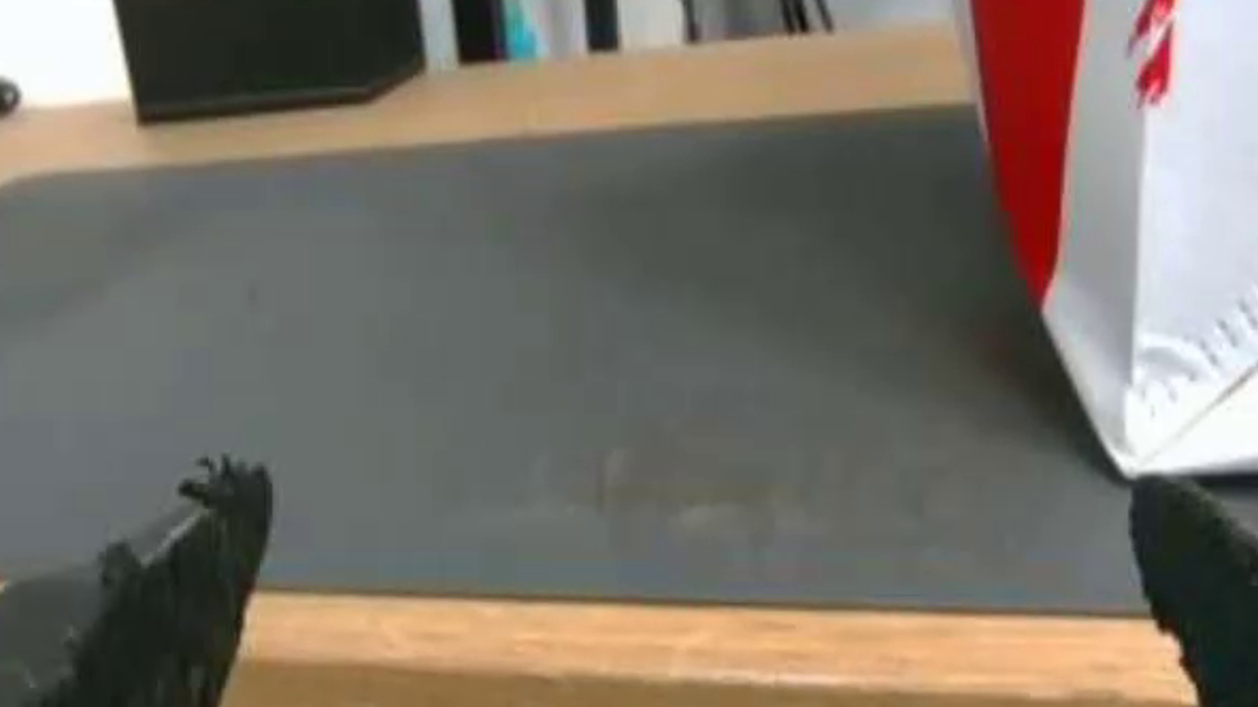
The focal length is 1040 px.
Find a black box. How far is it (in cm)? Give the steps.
Pixel: (279, 18)
Endpoints: (122, 44), (415, 1)
Span in pixels = √((415 − 122)² + (44 − 1)²) = 296 px
Actual span ≈ 22.5 cm
Depth = focal length × actual span / span in pixels = 1040 × 22.5 / 296 = 79.1 cm
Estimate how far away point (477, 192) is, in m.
0.54
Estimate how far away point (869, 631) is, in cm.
24.2
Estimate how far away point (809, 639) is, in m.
0.24
